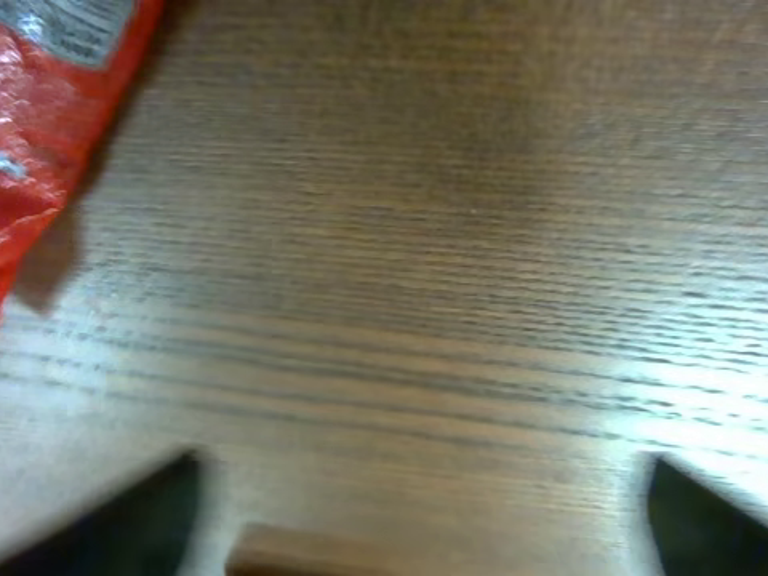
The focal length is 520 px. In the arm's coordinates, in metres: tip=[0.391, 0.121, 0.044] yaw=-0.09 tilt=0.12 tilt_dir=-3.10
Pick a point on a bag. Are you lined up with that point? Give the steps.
Bag: pixel (26, 63)
Spot straight below the gripper: (444, 336)
Gap right in the image ≈ -0.091 m
Gap up in the image ≈ 0.067 m
Image right, in the arm's axes = (cos(yaw), sin(yaw)) = (cos(-0.09), sin(-0.09)) = (0.996, -0.090)
Image up, in the arm's axes = (-sin(yaw), cos(yaw)) = (0.090, 0.996)
Move = gap right * image right + gap up * image up = -0.091 * (0.996, -0.090) + 0.067 * (0.090, 0.996) = (-0.085, 0.075) m
Target = tip + move = (0.391, 0.121) + (-0.085, 0.075) = (0.306, 0.196) m
Length of the move = sqrt((-0.085)^2 + 0.075^2) = 0.113 m
Lined up (within 0.02 m)? 0.113 >= 0.02, so no
